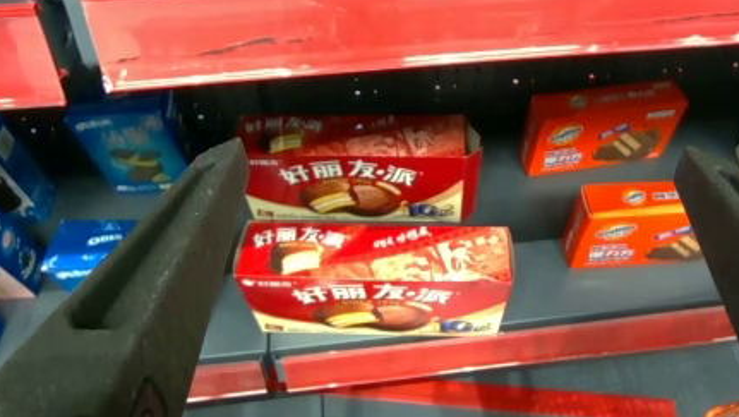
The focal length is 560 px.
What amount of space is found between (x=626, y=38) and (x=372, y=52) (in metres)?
0.122

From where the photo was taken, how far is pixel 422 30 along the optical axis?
0.249 meters

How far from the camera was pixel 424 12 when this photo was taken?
24.4 centimetres

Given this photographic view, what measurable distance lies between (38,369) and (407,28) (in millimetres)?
209

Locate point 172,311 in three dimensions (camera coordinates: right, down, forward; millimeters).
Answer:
(-30, 16, 90)

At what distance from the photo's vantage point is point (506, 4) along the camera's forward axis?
243 mm

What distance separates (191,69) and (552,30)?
0.165 metres

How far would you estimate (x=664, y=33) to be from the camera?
0.825 feet

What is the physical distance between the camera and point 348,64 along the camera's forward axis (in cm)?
25.5

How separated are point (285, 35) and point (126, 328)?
18.9 centimetres

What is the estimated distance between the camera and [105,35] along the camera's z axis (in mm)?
238

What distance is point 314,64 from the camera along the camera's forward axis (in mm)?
256

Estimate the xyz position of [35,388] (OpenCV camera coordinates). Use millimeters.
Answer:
(-40, 21, 72)

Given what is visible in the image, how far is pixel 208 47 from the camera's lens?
0.803 feet

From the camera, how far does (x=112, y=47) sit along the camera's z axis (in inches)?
9.50

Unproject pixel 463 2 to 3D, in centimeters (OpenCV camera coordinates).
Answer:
(4.2, -9.2, 24.2)

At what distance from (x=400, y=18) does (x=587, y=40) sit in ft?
0.296
